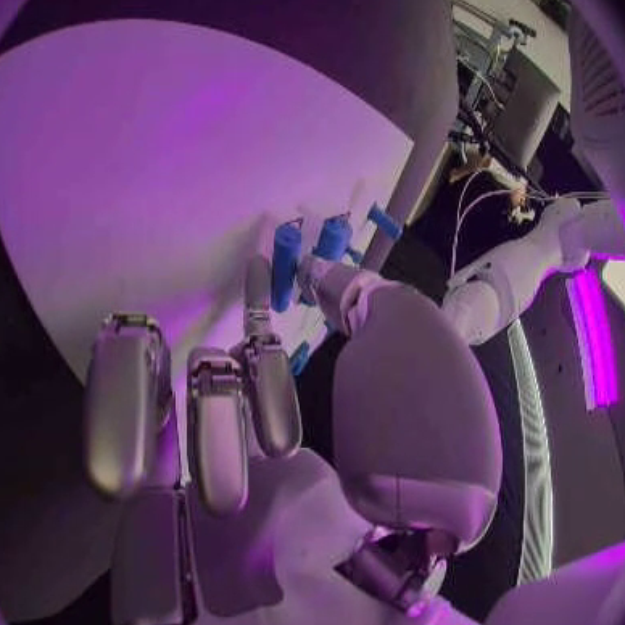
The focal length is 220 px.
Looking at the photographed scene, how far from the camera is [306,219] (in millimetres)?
130

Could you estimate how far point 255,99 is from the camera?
0.072 m

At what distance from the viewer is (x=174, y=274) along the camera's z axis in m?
0.085

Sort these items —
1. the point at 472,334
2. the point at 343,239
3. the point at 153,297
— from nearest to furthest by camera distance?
the point at 153,297 < the point at 343,239 < the point at 472,334

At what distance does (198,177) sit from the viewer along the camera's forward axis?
72 mm

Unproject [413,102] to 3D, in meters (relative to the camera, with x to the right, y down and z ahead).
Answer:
(0.122, -0.200, 0.198)

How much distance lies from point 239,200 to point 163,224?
0.126ft

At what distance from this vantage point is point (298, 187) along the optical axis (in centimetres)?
12.8

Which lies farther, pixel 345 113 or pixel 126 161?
pixel 345 113

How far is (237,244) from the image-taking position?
111mm

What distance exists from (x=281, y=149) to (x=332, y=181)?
0.065 meters

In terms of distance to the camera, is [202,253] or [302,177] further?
[302,177]

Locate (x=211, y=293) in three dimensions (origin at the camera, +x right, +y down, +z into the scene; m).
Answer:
(-0.057, -0.009, 0.114)

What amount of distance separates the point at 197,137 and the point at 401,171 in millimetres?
313

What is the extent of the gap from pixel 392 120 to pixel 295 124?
0.145m

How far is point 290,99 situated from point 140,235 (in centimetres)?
8.3

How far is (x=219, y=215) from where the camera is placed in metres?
0.091

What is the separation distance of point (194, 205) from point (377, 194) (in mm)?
233

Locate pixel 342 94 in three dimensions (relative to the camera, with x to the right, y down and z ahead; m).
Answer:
(0.020, -0.108, 0.108)

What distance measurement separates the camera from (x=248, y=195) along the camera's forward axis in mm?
100

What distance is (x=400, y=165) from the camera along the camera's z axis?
0.268m

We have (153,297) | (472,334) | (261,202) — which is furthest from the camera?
(472,334)

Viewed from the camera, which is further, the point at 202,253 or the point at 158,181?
the point at 202,253
